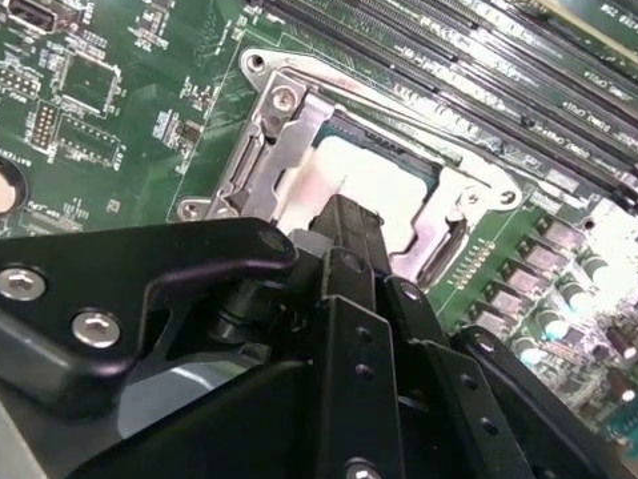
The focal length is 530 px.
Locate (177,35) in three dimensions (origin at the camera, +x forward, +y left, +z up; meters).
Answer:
(0.163, 0.043, 0.063)

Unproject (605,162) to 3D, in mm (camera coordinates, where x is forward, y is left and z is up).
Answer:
(175, -95, 25)

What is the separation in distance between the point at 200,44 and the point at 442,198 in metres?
0.092

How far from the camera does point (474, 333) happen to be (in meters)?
0.121

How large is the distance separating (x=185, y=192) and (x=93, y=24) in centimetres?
5.9

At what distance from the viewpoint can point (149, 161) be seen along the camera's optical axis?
0.181 metres

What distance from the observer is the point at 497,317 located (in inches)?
7.88

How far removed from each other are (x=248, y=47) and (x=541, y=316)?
0.479ft

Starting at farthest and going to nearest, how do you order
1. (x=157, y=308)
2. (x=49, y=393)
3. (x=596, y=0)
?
(x=596, y=0) → (x=157, y=308) → (x=49, y=393)

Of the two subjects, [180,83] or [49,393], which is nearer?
[49,393]

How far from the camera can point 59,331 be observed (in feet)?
0.216

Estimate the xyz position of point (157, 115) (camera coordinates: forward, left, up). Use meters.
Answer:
(0.174, 0.053, 0.041)

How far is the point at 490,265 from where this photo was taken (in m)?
0.197

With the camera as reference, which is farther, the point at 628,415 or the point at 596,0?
the point at 628,415

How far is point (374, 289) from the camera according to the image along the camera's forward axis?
5.01 inches

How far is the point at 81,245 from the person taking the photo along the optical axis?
0.268 ft

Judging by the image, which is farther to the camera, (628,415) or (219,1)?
(628,415)

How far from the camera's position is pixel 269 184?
176 mm

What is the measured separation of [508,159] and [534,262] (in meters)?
0.039

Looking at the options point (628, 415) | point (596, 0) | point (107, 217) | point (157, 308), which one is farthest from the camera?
point (628, 415)

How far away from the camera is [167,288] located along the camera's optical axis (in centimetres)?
8.5

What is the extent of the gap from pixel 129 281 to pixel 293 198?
0.336 feet
